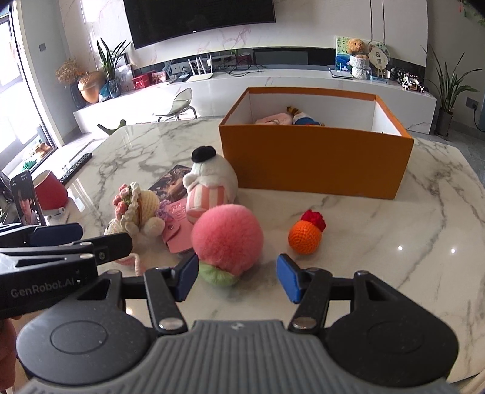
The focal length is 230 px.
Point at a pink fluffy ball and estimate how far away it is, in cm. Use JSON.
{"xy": [227, 239], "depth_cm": 23.0}
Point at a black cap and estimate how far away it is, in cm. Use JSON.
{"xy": [203, 154], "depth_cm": 29.7}
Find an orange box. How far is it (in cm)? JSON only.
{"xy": [315, 165], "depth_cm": 32.2}
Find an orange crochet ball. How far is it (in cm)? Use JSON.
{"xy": [305, 236], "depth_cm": 25.9}
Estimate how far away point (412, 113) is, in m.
1.166
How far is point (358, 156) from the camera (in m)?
0.290
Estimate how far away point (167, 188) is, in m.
0.381
